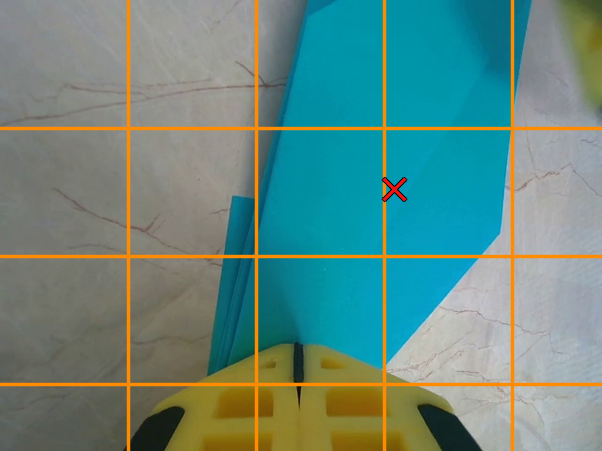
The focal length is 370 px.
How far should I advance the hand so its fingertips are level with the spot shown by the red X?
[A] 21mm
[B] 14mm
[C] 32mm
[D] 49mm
[C] 32mm
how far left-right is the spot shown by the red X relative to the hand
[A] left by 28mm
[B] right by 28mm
[B] right by 28mm
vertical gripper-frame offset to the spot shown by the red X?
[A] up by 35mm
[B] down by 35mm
[A] up by 35mm
